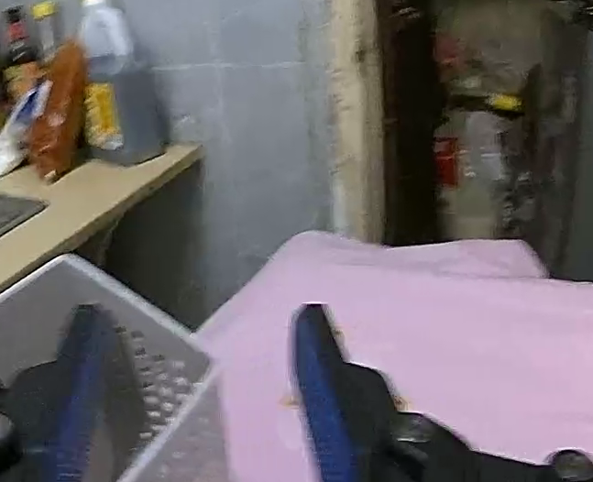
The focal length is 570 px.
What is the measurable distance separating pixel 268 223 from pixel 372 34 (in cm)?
31.9

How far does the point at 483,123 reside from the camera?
1643 millimetres

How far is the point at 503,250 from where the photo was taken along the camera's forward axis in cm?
54.8

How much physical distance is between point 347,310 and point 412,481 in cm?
35.0

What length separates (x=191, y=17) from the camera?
730 millimetres

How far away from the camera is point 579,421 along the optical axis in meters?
0.322

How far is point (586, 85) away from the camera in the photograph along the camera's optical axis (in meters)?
0.905

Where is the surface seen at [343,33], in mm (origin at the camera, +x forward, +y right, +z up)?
(684, 66, 261)

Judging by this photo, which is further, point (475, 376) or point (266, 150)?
point (266, 150)

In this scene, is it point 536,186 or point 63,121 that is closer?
point 63,121

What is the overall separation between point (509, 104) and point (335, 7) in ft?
4.067

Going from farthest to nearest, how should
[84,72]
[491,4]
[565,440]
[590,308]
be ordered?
1. [491,4]
2. [84,72]
3. [590,308]
4. [565,440]

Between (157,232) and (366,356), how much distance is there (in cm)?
62.1

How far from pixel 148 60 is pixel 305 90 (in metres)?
0.246

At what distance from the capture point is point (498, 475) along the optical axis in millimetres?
84

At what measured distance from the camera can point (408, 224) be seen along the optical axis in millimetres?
1595

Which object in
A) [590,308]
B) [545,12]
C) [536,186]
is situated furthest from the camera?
[536,186]

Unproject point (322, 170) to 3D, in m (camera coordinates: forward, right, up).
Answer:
(0.784, 0.037, 0.097)

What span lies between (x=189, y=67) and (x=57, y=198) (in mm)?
267

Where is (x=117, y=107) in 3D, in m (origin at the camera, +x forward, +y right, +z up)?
(0.725, -0.242, 0.181)

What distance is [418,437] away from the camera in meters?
0.087

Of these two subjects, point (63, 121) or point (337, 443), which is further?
point (63, 121)

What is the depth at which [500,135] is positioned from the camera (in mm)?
1610
